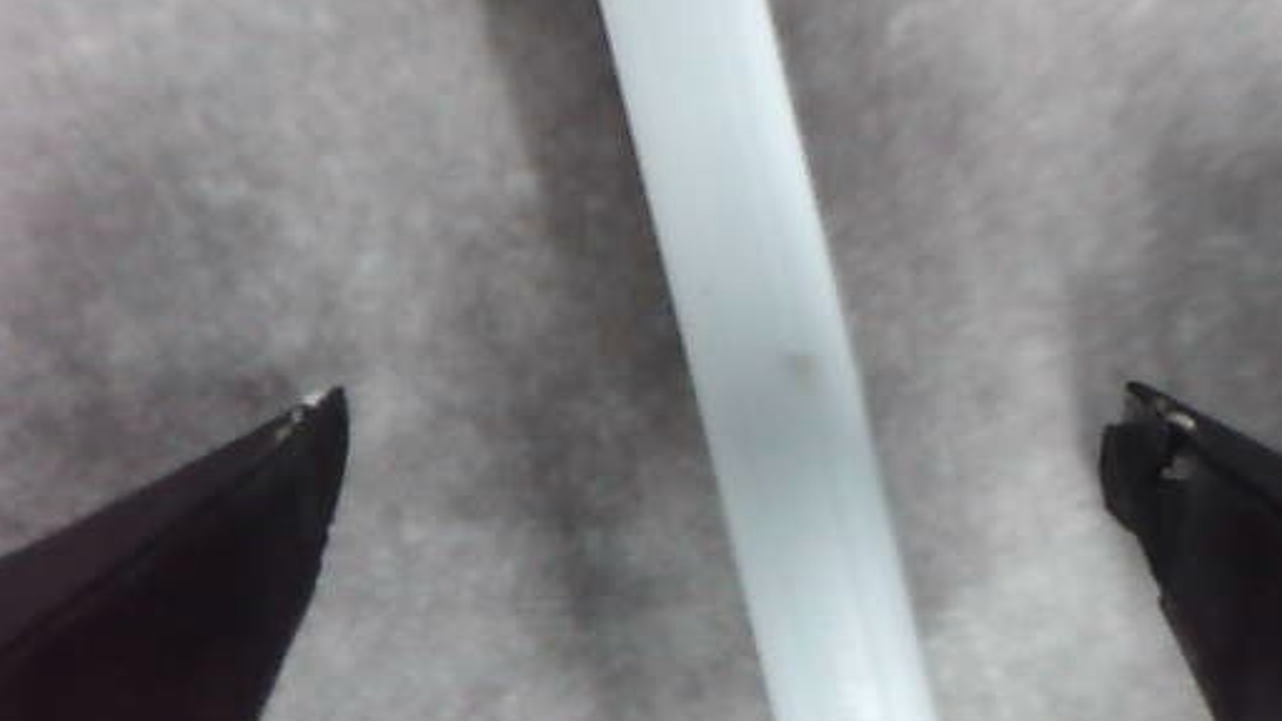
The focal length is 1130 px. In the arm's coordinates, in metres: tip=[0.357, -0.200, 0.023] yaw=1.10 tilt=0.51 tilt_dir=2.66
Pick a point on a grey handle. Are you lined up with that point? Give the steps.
Grey handle: pixel (729, 224)
Spot straight below the gripper: (734, 426)
Error right in the image ≈ -0.001 m
Error up in the image ≈ 0.023 m
Image right, in the arm's axes = (cos(yaw), sin(yaw)) = (cos(1.10), sin(1.10)) = (0.454, 0.891)
Image up, in the arm's axes = (-sin(yaw), cos(yaw)) = (-0.891, 0.454)
Move = error right × image right + error up × image up = -0.001 × (0.454, 0.891) + 0.023 × (-0.891, 0.454) = (-0.021, 0.010) m
Goal = tip + move = (0.357, -0.200) + (-0.021, 0.010) = (0.336, -0.190) m
Length of the move = √((-0.021)² + 0.010²) = 0.023 m
Lined up (within 0.02 m)? 0.023 ≥ 0.02, so no
